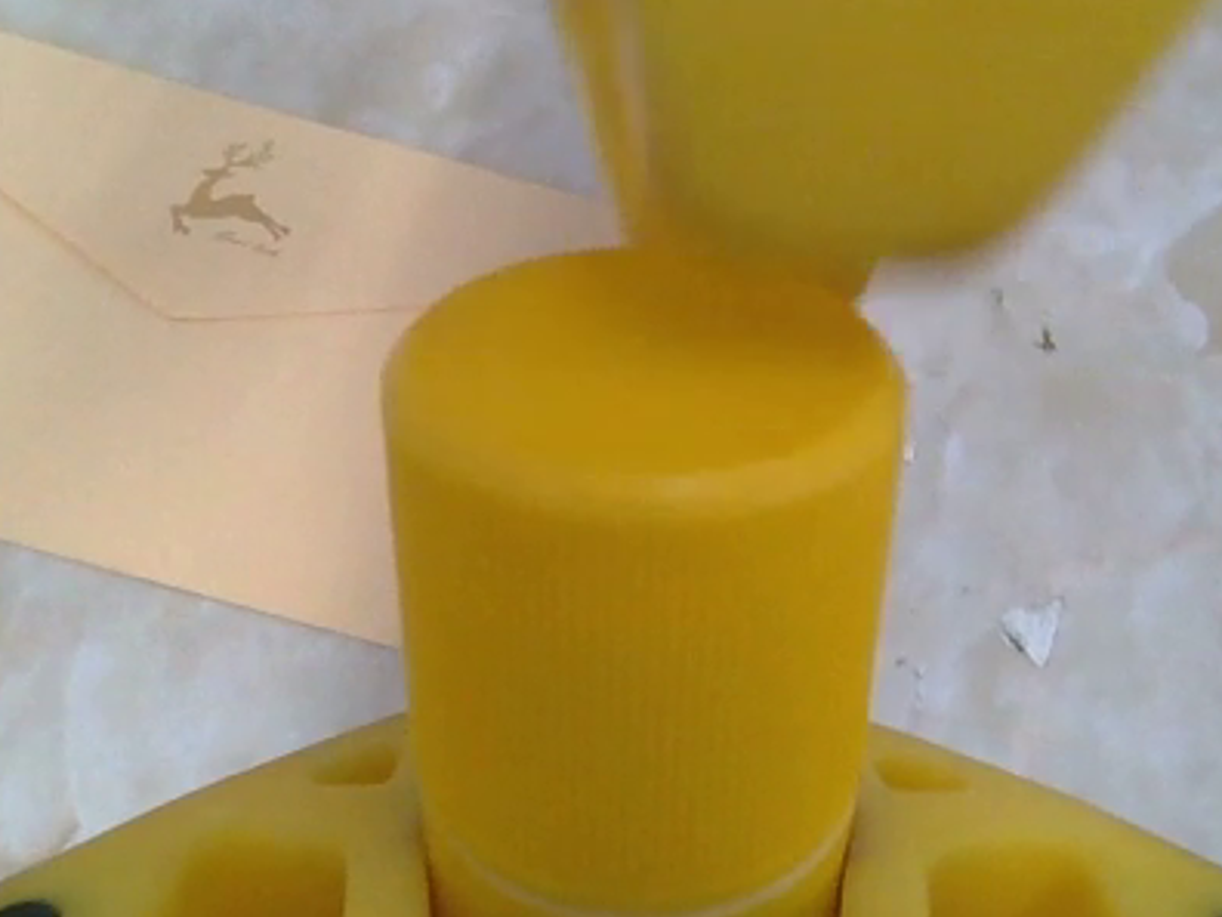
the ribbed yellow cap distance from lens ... 50 millimeters
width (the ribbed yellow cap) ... 22 millimeters
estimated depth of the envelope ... 254 millimeters
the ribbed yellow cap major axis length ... 32 millimeters
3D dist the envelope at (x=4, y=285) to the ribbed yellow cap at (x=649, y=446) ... 243 millimeters
